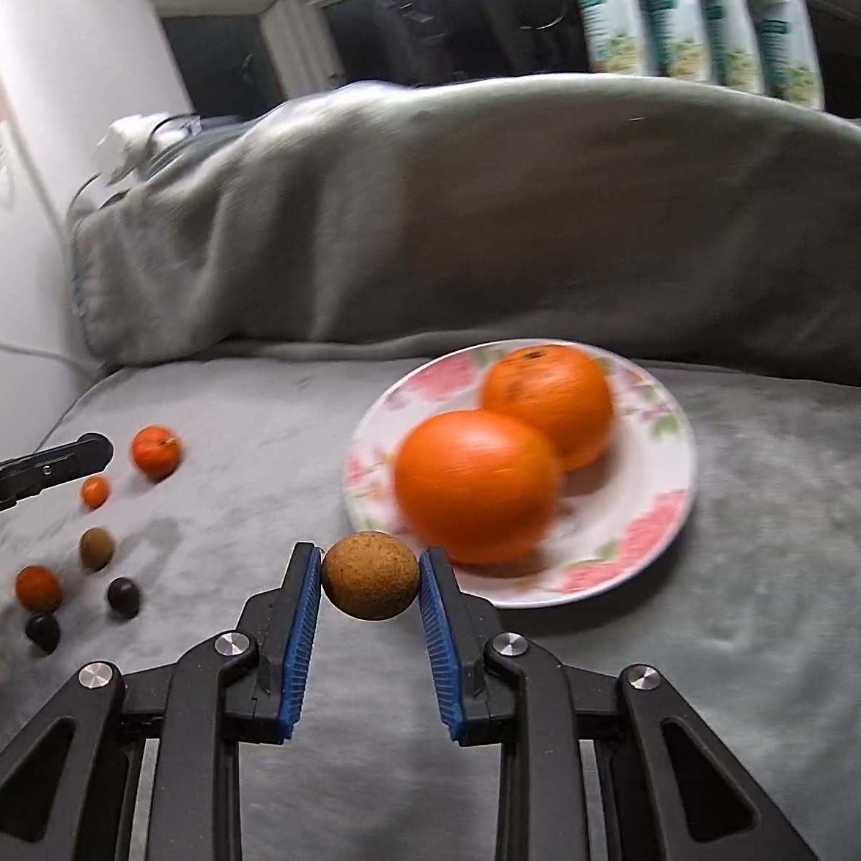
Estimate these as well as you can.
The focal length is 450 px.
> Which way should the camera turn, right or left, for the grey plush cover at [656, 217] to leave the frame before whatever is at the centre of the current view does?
Left
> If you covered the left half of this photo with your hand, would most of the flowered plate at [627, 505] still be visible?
Yes
